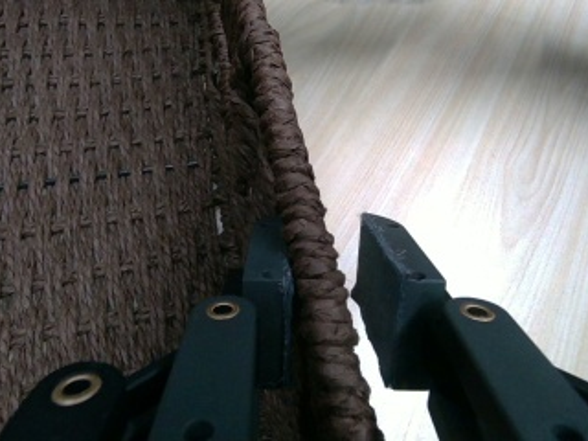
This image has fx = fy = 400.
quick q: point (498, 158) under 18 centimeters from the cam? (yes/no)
No.

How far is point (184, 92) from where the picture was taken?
24.4 centimeters.

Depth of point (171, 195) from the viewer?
21.2 centimeters.

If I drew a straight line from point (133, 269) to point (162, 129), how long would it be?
8.5 centimeters.

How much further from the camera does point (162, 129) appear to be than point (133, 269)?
3.9 centimeters.

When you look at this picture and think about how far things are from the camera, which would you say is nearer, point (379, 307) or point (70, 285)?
Point (379, 307).

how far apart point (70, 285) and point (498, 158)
25.7 centimeters.

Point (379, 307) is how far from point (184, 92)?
20.3 centimeters.

